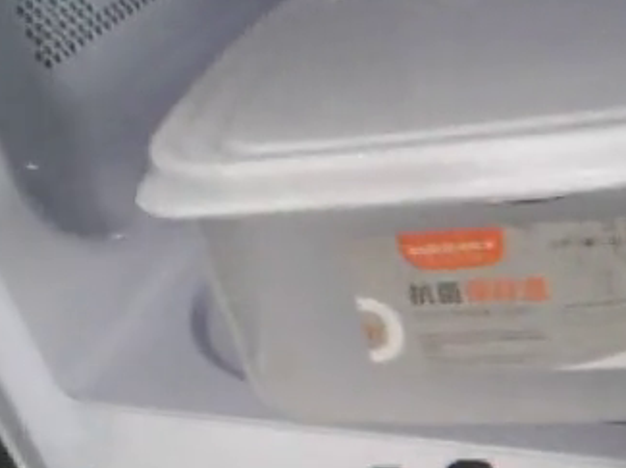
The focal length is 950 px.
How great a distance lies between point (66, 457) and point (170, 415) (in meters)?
0.05

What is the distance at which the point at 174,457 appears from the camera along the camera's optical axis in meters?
0.25

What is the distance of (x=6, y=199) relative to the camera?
25.0 cm

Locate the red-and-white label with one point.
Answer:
(549, 303)

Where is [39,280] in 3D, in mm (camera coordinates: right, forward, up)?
(-71, 259, -12)

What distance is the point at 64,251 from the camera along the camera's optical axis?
268 mm

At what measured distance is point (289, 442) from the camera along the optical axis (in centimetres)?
22.9

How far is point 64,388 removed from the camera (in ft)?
0.86

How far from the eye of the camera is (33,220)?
258 millimetres

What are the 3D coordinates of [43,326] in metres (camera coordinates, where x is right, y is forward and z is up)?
(-0.070, 0.259, -0.024)

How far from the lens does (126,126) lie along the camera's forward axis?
315mm

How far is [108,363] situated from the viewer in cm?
27.1
